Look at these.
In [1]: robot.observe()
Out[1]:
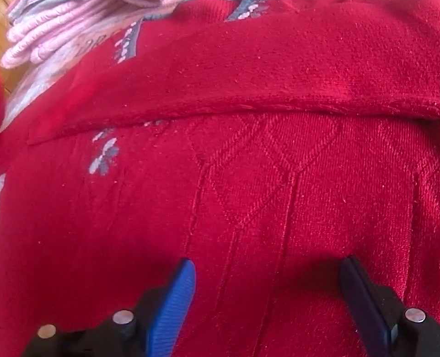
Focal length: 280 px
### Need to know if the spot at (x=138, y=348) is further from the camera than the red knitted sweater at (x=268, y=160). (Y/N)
N

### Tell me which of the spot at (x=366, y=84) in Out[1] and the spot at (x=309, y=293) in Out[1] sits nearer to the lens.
the spot at (x=309, y=293) in Out[1]

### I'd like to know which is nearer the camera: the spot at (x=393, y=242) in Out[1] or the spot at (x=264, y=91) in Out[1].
the spot at (x=393, y=242) in Out[1]

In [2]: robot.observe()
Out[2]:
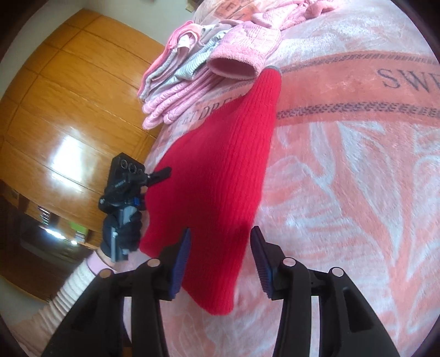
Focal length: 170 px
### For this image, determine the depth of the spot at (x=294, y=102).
17.0 cm

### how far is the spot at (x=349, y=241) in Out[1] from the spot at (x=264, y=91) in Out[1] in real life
9.8 cm

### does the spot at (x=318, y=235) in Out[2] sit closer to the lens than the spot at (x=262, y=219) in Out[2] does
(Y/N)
Y

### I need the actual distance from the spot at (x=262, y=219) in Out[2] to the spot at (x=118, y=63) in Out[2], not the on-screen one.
218.4 cm

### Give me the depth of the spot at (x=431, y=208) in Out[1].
9.6 cm

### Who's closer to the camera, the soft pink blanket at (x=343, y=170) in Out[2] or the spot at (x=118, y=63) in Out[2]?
the soft pink blanket at (x=343, y=170) in Out[2]

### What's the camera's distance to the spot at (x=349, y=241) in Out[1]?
10.8 cm

